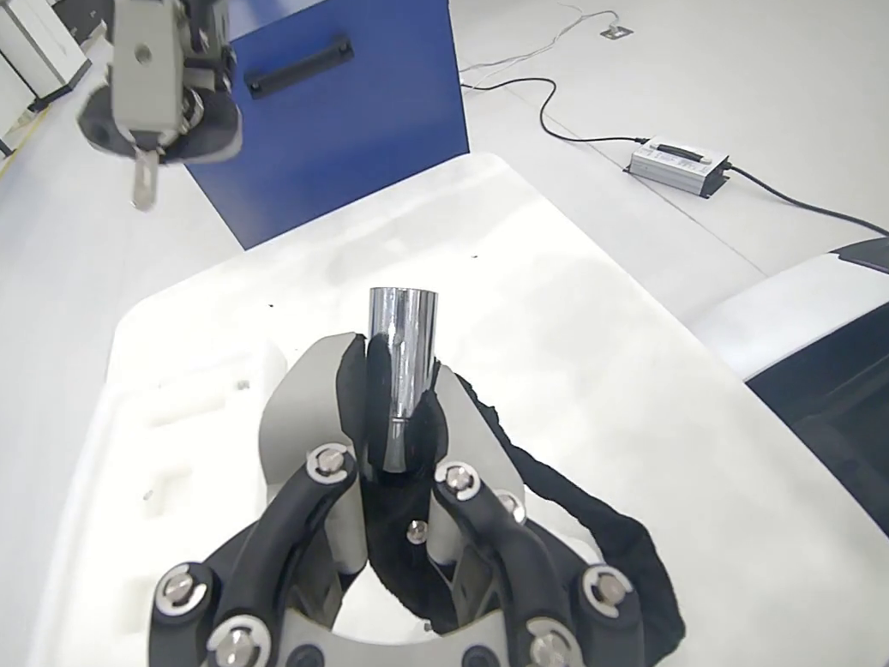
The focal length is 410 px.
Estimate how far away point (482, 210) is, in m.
0.509
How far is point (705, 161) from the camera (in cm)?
121.9
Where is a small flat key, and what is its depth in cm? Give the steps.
Location: (145, 183)
Opposite edges: (142, 211), (148, 152)
Apparent size = sqrt((148 - 142)^2 + (211 - 152)^2) = 59 px
Physical size ≈ 2.1 cm
Depth = focal length * physical size / apparent size = 410 * 2.1 / 59 = 14.6 cm
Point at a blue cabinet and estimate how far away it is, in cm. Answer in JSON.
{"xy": [339, 87], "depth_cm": 53.4}
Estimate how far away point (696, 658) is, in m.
0.226
